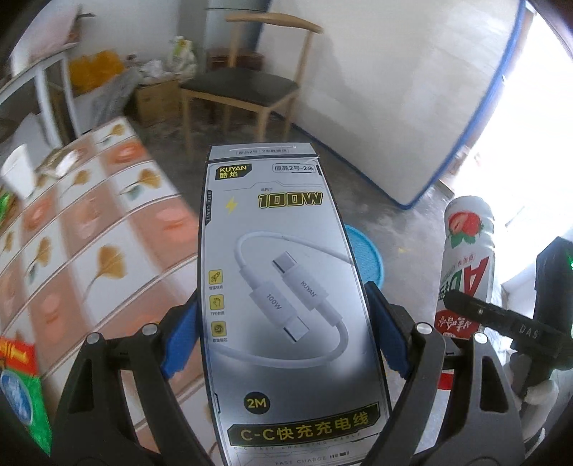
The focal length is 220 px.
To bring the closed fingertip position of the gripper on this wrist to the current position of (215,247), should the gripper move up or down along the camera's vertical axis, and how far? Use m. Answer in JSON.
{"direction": "up", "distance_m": 0.025}

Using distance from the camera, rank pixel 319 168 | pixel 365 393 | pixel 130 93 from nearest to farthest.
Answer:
pixel 365 393, pixel 319 168, pixel 130 93

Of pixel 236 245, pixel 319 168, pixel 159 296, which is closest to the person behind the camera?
pixel 236 245

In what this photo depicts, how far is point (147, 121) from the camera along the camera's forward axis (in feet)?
3.511

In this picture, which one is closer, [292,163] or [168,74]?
[292,163]

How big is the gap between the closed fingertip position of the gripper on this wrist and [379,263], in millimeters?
519

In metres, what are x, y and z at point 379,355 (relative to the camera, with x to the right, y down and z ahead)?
(0.041, 0.057, 0.081)

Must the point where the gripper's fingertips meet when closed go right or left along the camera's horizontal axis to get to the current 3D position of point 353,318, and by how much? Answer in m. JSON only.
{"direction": "right", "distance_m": 0.030}

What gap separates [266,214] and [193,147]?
112.9cm

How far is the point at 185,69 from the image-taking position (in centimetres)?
113.9

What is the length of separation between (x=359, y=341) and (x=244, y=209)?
8.9cm

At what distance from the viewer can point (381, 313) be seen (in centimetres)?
8.6

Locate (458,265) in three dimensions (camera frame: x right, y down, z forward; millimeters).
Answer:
(160, 35, 159)

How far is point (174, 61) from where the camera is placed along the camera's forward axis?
1108 millimetres

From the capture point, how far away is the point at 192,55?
42.57 inches

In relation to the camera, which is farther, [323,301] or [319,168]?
[319,168]

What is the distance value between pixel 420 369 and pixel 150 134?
1.480 metres

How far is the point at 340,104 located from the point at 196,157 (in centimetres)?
80.7

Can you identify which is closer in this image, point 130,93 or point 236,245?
point 236,245

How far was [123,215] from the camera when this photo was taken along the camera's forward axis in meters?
0.212

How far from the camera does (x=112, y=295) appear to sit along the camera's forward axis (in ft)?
0.514

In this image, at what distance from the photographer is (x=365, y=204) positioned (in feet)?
3.397

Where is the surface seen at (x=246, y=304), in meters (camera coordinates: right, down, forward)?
(-0.018, 0.034, 0.092)

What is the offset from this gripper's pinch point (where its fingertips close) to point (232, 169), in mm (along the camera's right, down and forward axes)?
(-35, -72, 3)

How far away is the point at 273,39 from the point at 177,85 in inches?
27.93

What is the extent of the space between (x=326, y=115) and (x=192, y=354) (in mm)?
1275

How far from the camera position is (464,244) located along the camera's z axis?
16.1cm
